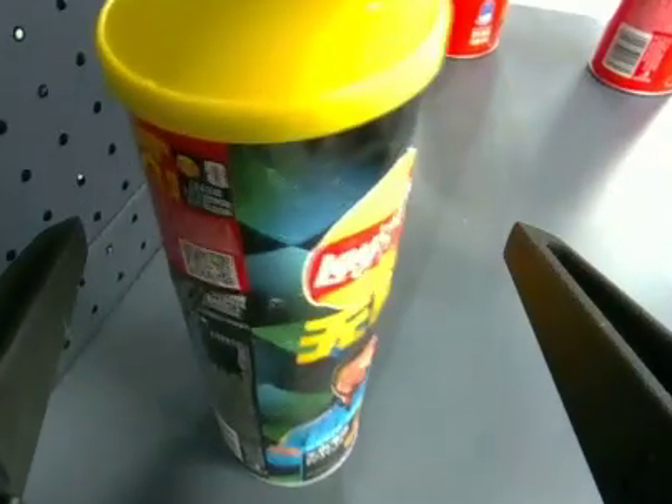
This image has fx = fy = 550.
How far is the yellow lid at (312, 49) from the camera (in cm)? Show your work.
Real size ≈ 6.4 cm
Opposite edges: (98, 49), (443, 49)
Apparent size = 443 - 98 = 345 px
Distance = focal length * real size / apparent size = 550 * 6.4 / 345 = 10.2 cm
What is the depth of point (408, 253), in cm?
33.1
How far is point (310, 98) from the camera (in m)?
0.09
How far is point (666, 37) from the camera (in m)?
0.38
